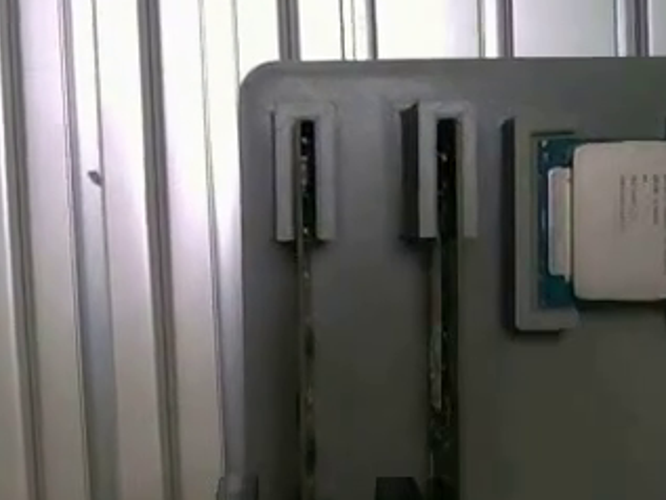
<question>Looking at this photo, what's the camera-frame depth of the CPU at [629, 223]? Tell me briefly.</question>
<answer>The CPU at [629, 223] sits 9.0 inches from the camera.</answer>
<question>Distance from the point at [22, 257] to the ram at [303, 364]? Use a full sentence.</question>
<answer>The straight-line distance between the ram at [303, 364] and the point at [22, 257] is 3.5 inches.</answer>
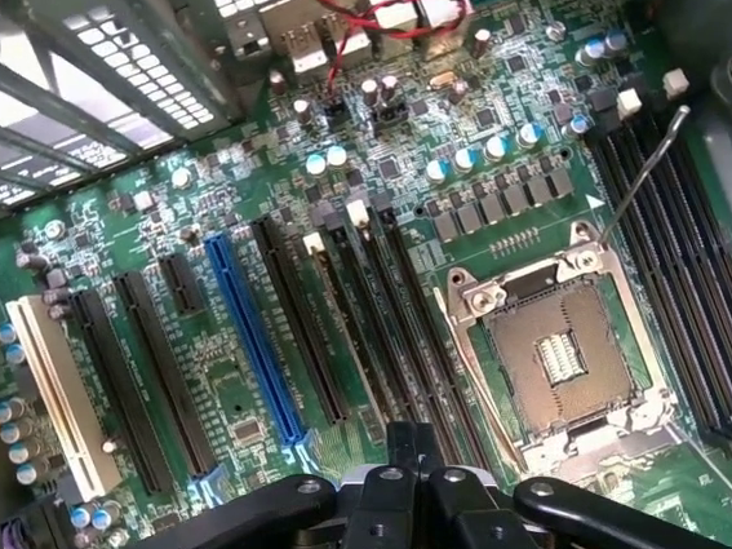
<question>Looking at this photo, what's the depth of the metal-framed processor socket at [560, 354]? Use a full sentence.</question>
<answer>The metal-framed processor socket at [560, 354] sits 8.4 inches from the camera.</answer>
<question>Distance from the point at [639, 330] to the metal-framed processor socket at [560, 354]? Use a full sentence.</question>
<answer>The straight-line distance between the metal-framed processor socket at [560, 354] and the point at [639, 330] is 1.4 inches.</answer>
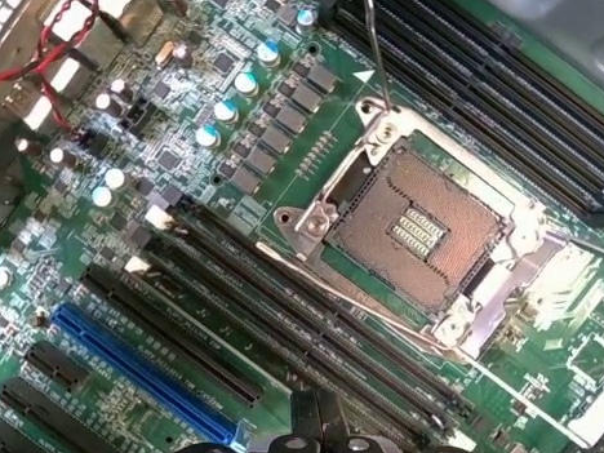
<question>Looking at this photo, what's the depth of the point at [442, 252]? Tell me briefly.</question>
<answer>The point at [442, 252] sits 8.3 inches from the camera.</answer>
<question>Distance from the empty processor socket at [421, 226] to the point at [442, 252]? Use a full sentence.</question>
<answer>The straight-line distance between the point at [442, 252] and the empty processor socket at [421, 226] is 0.5 inches.</answer>
